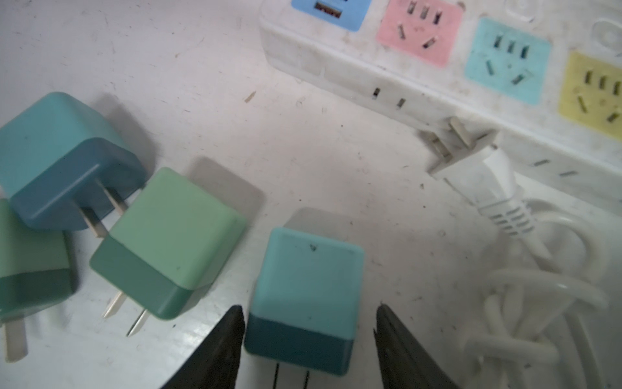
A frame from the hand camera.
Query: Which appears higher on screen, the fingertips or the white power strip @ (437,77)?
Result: In the image, the white power strip @ (437,77) appears higher than the fingertips.
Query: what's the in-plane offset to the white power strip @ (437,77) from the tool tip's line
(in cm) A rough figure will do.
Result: The gripper is lined up with the white power strip @ (437,77) once it moves 6 centimeters right and 9 centimeters up.
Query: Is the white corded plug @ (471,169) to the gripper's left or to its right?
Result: The side of the gripper that the white corded plug @ (471,169) is on is the right.
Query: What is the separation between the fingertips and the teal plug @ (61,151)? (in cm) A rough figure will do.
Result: Right now, the teal plug @ (61,151) is 12 centimeters from the gripper tips.
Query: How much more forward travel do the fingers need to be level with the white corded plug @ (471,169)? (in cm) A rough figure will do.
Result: Along the tool axis, the white corded plug @ (471,169) sits beyond the tool tip by 3 centimeters.
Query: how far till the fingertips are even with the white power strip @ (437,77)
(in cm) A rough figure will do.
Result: The axial distance from the jaws to the white power strip @ (437,77) is 5 centimeters.
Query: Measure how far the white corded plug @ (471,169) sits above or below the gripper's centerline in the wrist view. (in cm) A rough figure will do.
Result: In the gripper frame, the white corded plug @ (471,169)'s up/down displacement from the approach line is 5 centimeters up.
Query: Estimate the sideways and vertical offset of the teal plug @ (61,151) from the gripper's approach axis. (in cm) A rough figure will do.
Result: In the gripper's own frame, pointing the fingers straight at the teal plug @ (61,151) calls for a shift of 10 centimeters left and 6 centimeters up.
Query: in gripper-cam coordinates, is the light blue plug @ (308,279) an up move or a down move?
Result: The gripper, to aim squarely at the light blue plug @ (308,279), must move in the image up.
